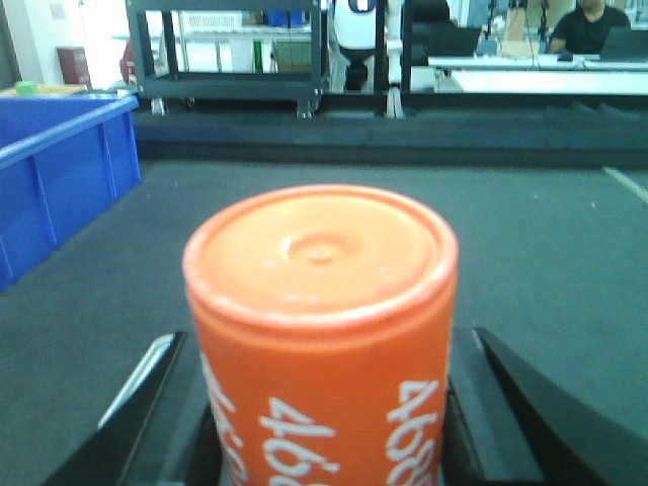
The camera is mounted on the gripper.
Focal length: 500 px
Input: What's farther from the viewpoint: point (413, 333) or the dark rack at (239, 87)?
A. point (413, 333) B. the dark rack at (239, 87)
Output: B
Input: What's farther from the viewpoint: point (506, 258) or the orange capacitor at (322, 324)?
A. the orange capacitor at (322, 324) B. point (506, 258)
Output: B
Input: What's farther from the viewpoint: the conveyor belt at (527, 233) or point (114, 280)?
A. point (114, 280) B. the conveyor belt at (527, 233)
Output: B
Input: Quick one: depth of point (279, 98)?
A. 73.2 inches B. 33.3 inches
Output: A
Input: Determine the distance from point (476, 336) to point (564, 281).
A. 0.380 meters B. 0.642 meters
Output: B
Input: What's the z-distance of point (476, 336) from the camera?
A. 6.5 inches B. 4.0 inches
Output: B
